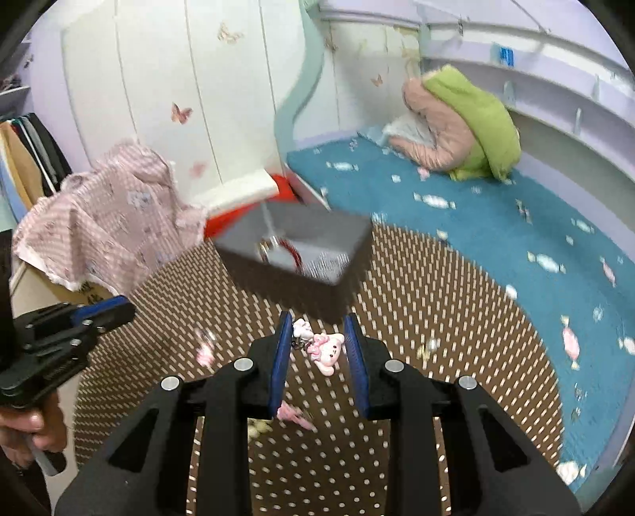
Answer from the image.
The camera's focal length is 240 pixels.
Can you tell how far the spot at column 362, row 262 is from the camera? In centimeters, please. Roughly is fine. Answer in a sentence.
The distance from the camera to the spot at column 362, row 262 is 24 centimeters.
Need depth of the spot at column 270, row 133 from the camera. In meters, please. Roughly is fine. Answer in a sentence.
The spot at column 270, row 133 sits 1.29 meters from the camera.
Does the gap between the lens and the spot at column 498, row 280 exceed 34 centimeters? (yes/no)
Yes.
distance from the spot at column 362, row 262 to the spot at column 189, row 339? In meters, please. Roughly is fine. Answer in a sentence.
As the crow flies, the spot at column 362, row 262 to the spot at column 189, row 339 is 0.21 meters.
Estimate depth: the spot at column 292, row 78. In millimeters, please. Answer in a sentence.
Looking through the camera, the spot at column 292, row 78 is about 1110 millimeters away.
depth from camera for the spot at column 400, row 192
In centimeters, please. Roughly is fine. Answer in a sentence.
From the lens, the spot at column 400, row 192 is about 94 centimeters away.
